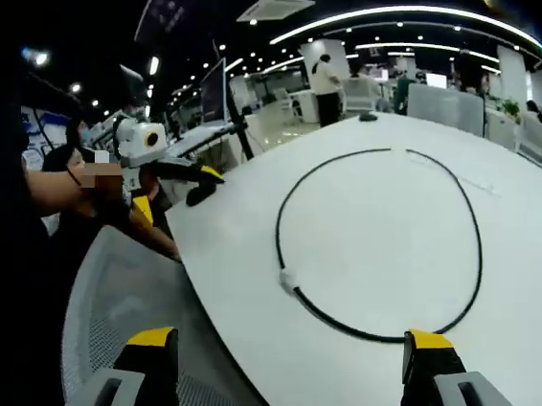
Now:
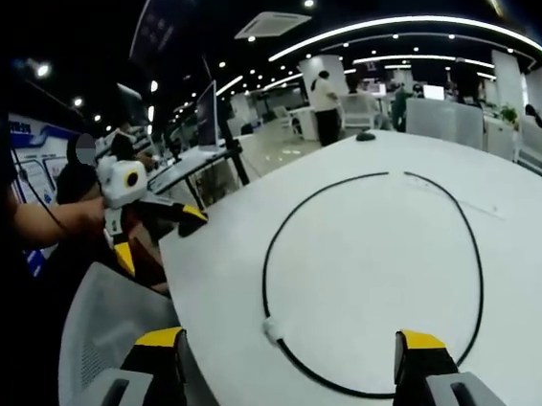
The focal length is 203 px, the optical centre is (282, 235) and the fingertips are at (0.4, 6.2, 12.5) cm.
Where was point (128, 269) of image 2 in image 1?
[146, 220]
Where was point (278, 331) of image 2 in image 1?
[294, 280]
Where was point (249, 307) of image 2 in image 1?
[263, 264]
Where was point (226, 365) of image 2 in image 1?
[241, 318]
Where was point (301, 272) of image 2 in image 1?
[312, 229]
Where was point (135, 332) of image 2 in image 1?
[140, 307]
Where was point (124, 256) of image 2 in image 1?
[142, 208]
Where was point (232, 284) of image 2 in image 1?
[245, 244]
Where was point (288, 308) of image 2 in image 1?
[302, 261]
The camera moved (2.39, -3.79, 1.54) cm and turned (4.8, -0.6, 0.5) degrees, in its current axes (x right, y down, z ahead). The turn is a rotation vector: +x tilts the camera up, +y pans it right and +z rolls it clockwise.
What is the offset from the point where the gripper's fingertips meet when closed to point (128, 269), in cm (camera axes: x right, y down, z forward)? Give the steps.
In image 1: (146, 220)
Lens distortion: too large to triangulate
Depth ≈ 22.0 cm
Right of the camera ≈ -21.5 cm
Down from the camera ≈ 4.8 cm
From the fingertips = (right, down, depth) − fingertips = (-21.5, 4.8, 22.0) − (0.4, 6.2, 12.5) = (-21.9, -1.4, 9.5) cm
Between the fingers? no
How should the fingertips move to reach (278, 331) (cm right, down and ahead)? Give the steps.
In image 1: (294, 280)
Lens distortion: too large to triangulate
Depth ≈ 23.5 cm
Right of the camera ≈ -0.6 cm
Down from the camera ≈ 12.1 cm
From the fingertips = (right, down, depth) − fingertips = (-0.6, 12.1, 23.5) − (0.4, 6.2, 12.5) = (-1.0, 5.9, 11.0) cm
Between the fingers? no
